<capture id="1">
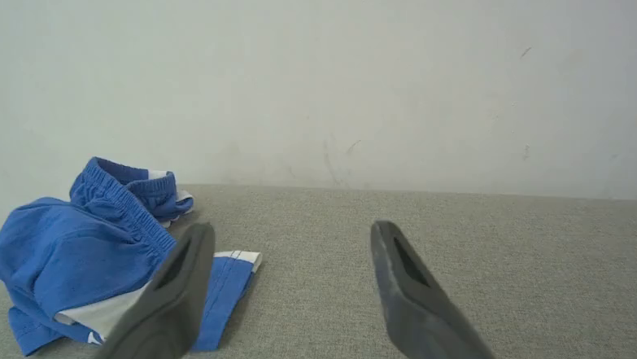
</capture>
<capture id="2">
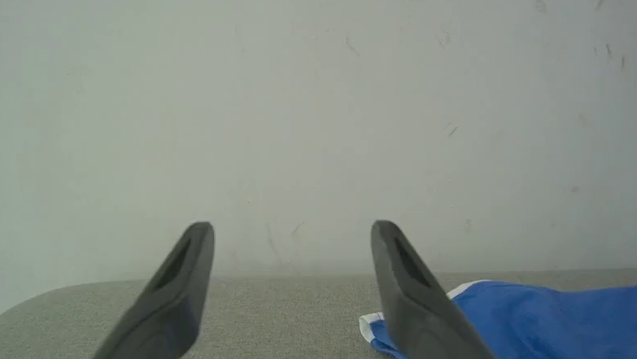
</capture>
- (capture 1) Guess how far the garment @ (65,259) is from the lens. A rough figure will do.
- 251 mm
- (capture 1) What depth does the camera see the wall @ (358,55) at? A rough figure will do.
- 508 mm
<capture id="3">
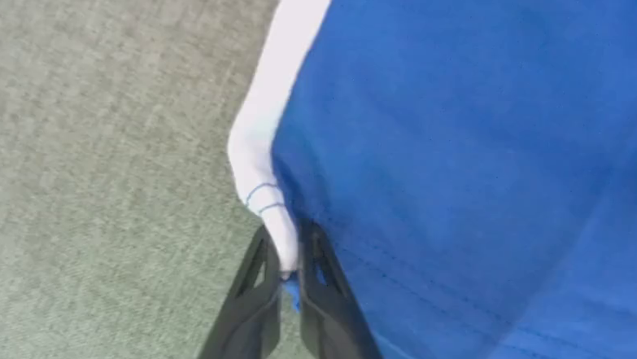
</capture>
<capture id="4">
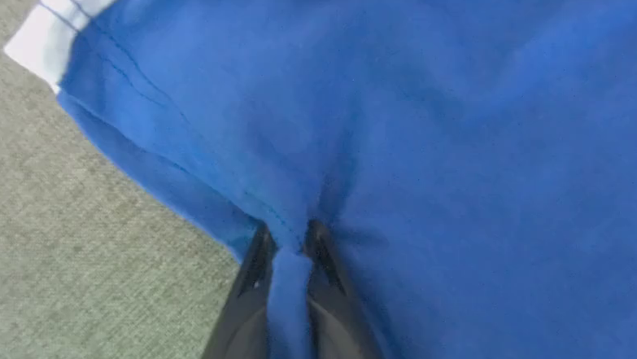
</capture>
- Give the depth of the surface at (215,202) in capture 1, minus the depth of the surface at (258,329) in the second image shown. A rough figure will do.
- 96 mm
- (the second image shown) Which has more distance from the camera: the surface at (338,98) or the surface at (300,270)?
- the surface at (300,270)
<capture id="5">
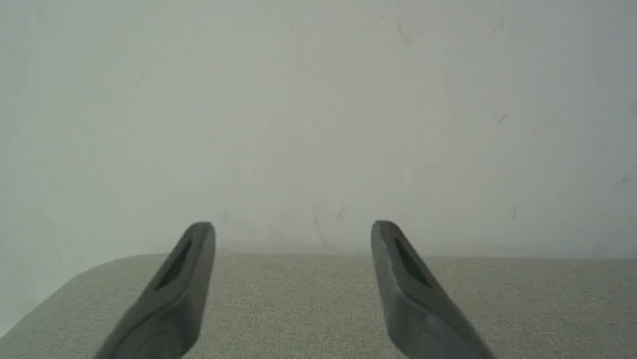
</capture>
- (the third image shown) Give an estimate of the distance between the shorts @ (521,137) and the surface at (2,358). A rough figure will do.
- 175 mm
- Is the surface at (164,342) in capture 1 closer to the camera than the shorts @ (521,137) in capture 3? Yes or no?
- yes
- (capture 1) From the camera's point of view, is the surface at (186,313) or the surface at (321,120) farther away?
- the surface at (321,120)
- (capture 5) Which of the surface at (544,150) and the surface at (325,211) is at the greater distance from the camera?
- the surface at (325,211)
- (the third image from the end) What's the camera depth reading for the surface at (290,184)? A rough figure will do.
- 110 mm
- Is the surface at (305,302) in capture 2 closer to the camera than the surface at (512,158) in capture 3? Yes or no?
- no
